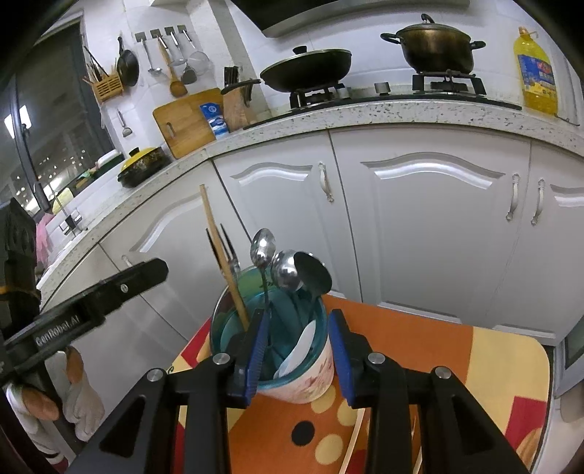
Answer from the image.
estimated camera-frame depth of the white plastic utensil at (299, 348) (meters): 0.17
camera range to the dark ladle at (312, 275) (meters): 0.18
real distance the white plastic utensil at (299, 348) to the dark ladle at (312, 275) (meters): 0.06
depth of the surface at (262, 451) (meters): 0.20
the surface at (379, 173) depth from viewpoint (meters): 0.45
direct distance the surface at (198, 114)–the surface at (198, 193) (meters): 0.49
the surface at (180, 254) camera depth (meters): 0.68
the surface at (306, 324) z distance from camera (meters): 0.23
